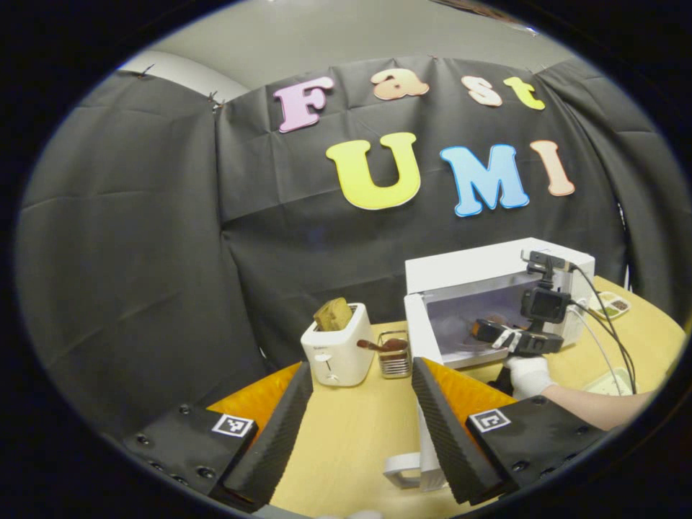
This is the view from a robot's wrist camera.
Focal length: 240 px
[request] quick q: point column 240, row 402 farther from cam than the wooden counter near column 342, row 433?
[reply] nope
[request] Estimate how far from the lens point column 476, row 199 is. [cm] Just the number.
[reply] 77.7
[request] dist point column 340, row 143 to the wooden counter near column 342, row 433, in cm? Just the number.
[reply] 104.0
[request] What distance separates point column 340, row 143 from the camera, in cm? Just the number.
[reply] 80.7
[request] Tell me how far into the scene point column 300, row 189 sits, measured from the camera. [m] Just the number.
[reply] 0.840
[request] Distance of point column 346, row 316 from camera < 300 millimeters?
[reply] nope
